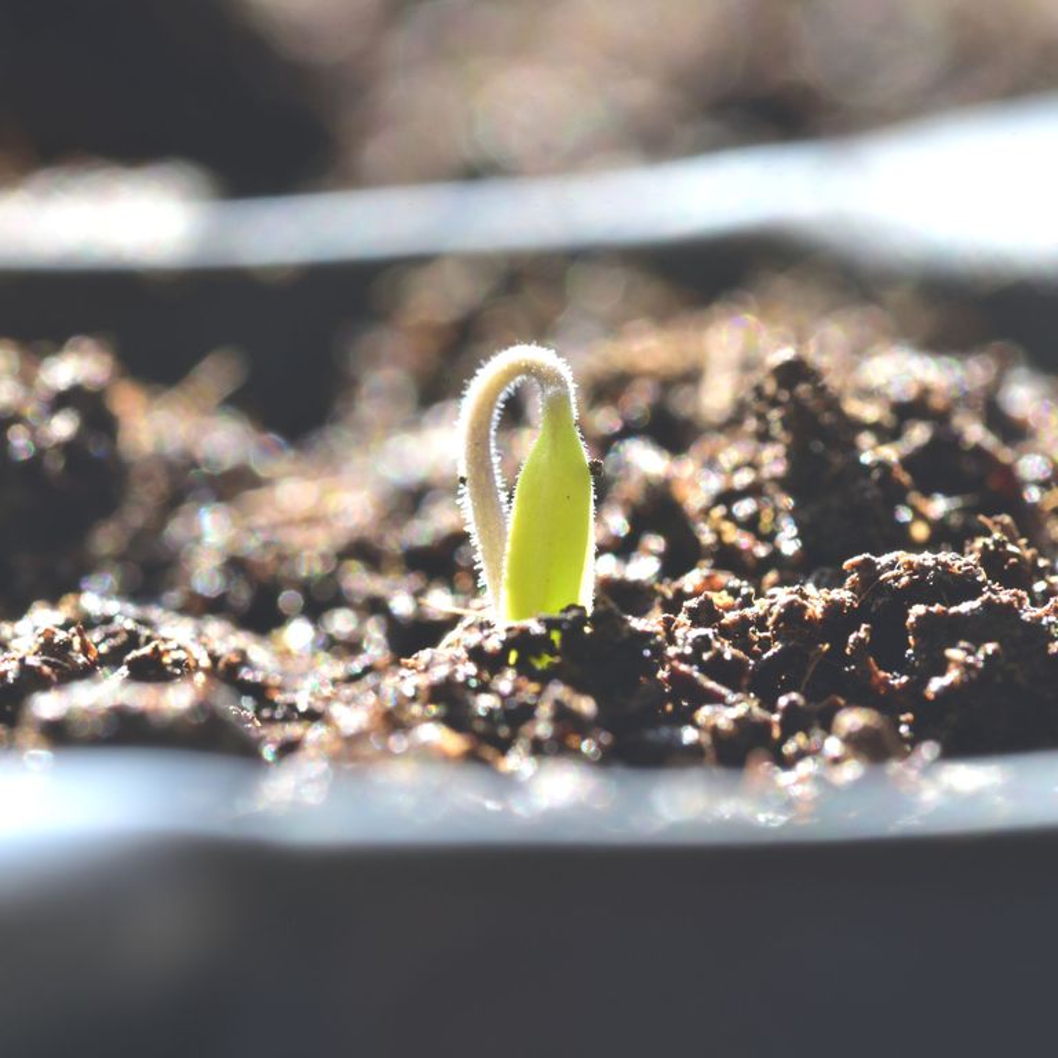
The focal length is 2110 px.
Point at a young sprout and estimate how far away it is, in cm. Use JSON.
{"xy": [542, 492], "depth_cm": 11.0}
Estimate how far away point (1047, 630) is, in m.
0.11
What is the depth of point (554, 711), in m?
0.10
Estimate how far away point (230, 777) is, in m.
0.08
